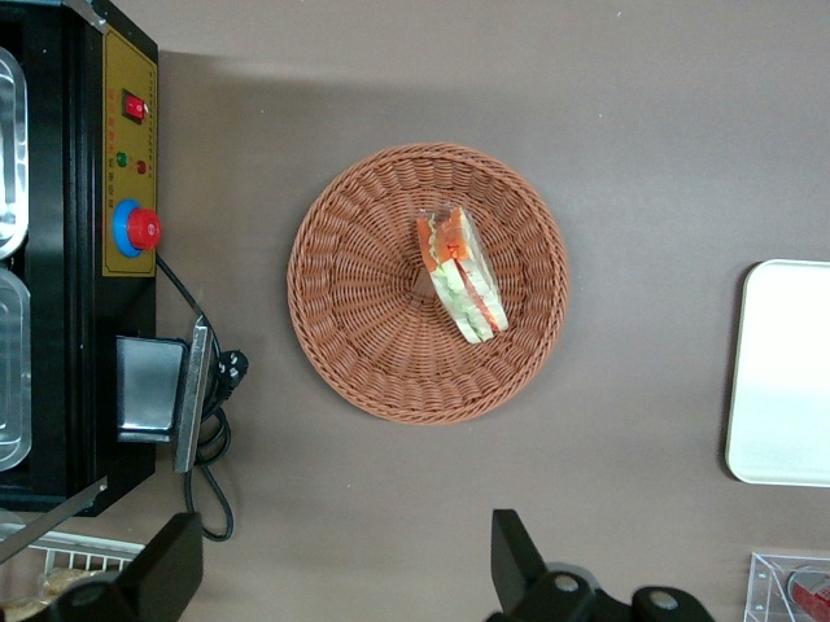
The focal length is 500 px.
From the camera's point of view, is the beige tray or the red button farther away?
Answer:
Looks like the beige tray.
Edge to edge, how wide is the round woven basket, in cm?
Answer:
Best guess: 29.1 cm.
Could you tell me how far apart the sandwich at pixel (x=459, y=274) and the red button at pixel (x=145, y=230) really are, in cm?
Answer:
30.5 cm
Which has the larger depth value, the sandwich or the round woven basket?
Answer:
It would be the round woven basket.
